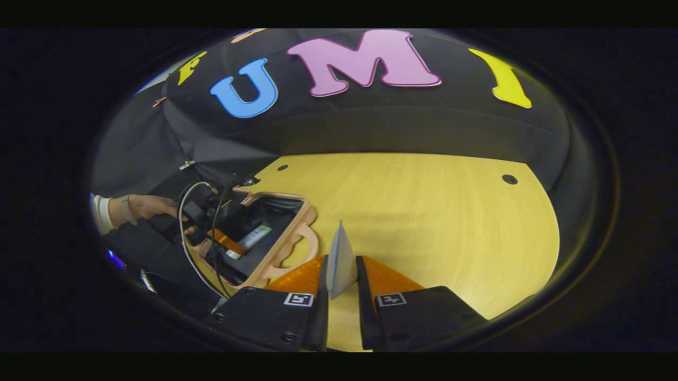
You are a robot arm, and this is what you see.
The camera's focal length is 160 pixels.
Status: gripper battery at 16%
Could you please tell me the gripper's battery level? It's at 16%.
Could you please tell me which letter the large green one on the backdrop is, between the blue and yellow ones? It's an M, but it's pink, not green.
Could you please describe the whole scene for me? A gripper with orange and black fingers faces a light wooden table with an open case that has a handle. A person's hand reaches in from the left, near some cables. Behind the table, large colourful letters are fixed to a dark backdrop.
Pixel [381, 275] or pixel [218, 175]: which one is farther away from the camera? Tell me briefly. Looks like pixel [218, 175].
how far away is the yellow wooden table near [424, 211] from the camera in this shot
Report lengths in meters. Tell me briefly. 0.331 meters or so.
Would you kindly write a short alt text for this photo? Fisheye view from a gripper of a wooden table, an open case and bright letters on a dark backdrop.
